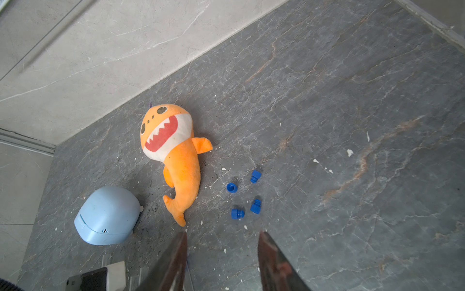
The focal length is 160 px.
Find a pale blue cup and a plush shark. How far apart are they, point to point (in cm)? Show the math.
Pale blue cup: at (108, 216), depth ≈ 29.9 cm
Plush shark: at (176, 151), depth ≈ 30.0 cm
Difference across the image ≈ 16.9 cm
Depth difference = 30.0 - 29.9 = 0.1 cm
Straight-line distance = √(difference across the image² + depth difference²) = √(16.9² + 0.1²) = 16.9 cm
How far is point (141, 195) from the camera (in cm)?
39.1
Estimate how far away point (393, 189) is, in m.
0.21
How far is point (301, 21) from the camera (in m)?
0.37
